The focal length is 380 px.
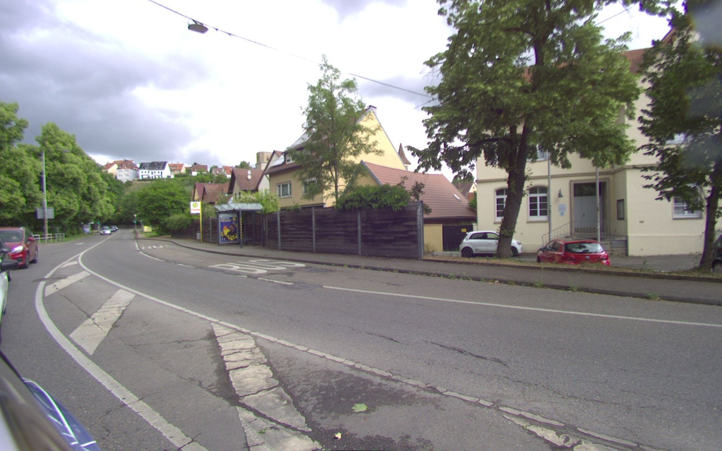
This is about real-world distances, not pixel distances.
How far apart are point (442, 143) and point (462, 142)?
8.74 ft

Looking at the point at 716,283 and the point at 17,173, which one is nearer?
the point at 716,283

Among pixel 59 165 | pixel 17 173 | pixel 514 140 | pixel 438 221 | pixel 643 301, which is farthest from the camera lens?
pixel 59 165

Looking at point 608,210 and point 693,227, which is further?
point 608,210

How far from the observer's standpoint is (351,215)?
51.7ft

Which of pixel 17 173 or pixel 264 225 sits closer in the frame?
pixel 264 225

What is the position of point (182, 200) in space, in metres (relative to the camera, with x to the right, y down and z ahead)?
(-22.43, -3.04, 48.78)

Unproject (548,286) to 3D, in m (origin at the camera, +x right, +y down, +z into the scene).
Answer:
(4.28, 1.35, 8.33)

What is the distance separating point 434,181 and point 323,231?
22.4m

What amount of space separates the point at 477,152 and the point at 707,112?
725cm

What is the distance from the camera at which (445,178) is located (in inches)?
1542

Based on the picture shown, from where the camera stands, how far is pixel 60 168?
47742mm

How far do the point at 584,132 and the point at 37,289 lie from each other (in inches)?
690

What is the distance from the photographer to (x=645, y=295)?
23.3 feet

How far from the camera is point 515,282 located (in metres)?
8.84

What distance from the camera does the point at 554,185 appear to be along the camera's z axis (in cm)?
2313

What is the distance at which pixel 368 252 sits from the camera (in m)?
15.0

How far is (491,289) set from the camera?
8.32 m

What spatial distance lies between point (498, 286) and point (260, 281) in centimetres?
650

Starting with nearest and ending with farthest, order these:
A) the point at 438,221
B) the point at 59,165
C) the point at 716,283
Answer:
1. the point at 716,283
2. the point at 438,221
3. the point at 59,165

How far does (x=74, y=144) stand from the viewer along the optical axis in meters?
59.1

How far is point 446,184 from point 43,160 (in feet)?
149

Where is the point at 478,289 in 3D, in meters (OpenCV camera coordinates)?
(2.79, 1.42, 8.46)
